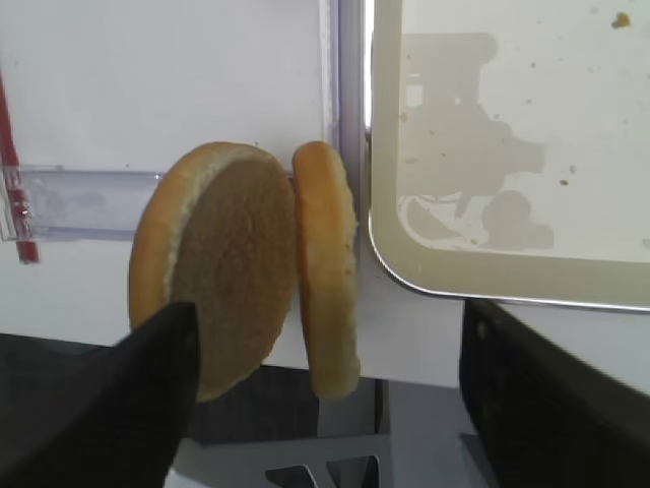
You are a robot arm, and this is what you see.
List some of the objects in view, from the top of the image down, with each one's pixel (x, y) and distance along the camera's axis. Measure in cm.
- beige tray: [511, 140]; 19.6 cm
- red stick: [27, 249]; 26.5 cm

